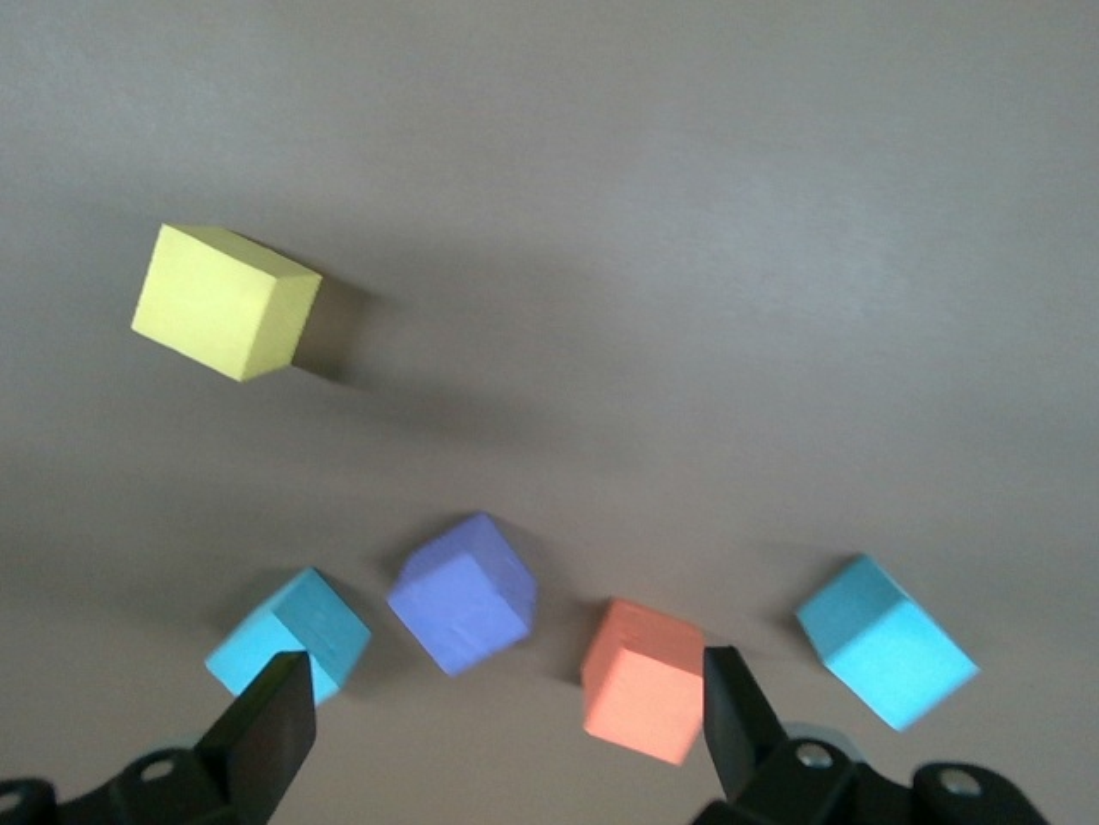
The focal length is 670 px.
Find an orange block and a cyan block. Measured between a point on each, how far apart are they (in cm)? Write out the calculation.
Orange block: pixel (643, 662), depth ≈ 37.7 cm
Cyan block: pixel (871, 635), depth ≈ 36.7 cm
Difference across the image ≈ 12.7 cm
Depth difference = 37.7 − 36.7 = 1.0 cm
Straight-line distance = √(difference across the image² + depth difference²) = √(12.7² + 1.0²) = 12.7 cm
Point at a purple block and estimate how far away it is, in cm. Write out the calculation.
Location: (464, 593)
Opposite edges: (414, 635), (519, 558)
Size in the image = √((519 − 414)² + (635 − 558)²) = 130 px
Real size ≈ 7.9 cm
Distance from the camera = focal length × real size ÷ size in the image = 670 × 7.9 ÷ 130 = 40.7 cm
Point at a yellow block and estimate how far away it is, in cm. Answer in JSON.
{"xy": [224, 301], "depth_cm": 34.2}
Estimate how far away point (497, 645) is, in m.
0.382
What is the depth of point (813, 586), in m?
0.425
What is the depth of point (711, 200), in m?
0.373
